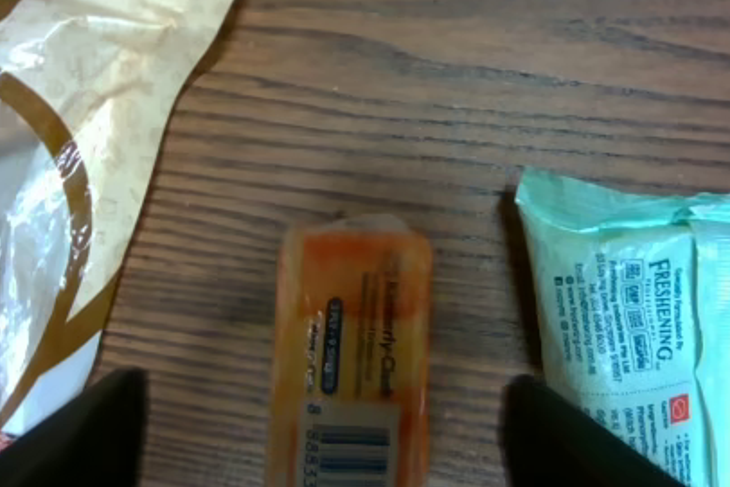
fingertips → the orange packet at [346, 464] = 1 centimetre
